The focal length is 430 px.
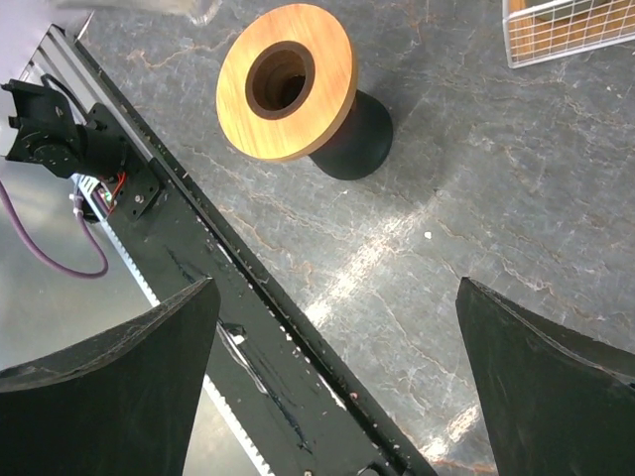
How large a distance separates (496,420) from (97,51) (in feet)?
2.491

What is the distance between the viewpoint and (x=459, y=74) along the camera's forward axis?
1.316ft

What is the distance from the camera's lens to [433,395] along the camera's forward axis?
0.384 metres

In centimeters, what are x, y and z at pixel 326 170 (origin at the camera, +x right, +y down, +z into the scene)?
(1.0, -6.7, 42.1)

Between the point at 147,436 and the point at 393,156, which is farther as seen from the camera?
the point at 393,156

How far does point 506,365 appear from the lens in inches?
4.06

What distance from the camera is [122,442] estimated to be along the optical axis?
8.7 cm

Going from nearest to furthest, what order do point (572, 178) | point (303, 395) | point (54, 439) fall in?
point (54, 439) → point (572, 178) → point (303, 395)

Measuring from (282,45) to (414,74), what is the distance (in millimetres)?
160

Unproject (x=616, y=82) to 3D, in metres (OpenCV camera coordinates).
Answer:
(0.249, -0.129, 0.338)

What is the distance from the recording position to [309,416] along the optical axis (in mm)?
439

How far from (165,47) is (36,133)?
0.713ft

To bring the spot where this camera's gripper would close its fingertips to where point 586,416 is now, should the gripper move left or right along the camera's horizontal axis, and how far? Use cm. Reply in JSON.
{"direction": "right", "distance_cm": 3.8}

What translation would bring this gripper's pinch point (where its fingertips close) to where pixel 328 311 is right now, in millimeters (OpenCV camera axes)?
(6, 59, 294)

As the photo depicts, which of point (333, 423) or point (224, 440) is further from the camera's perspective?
point (224, 440)

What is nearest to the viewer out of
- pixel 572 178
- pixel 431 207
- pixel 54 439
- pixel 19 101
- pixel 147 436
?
pixel 54 439

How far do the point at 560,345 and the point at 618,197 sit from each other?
317mm

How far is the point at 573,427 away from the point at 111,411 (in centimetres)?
8.5

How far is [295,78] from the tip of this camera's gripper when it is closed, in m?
0.235

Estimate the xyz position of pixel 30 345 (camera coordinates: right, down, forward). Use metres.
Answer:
(-0.434, 0.163, 0.669)

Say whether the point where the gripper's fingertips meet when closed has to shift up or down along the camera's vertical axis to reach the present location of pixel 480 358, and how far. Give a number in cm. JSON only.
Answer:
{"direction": "down", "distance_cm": 1.8}

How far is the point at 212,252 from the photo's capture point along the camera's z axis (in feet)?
1.713

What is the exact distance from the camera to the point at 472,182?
0.386m

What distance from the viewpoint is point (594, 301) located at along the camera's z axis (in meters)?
0.331

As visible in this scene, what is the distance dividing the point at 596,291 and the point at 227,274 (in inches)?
14.76

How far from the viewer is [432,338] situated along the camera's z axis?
1.279 feet

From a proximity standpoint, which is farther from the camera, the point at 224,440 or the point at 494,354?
the point at 224,440
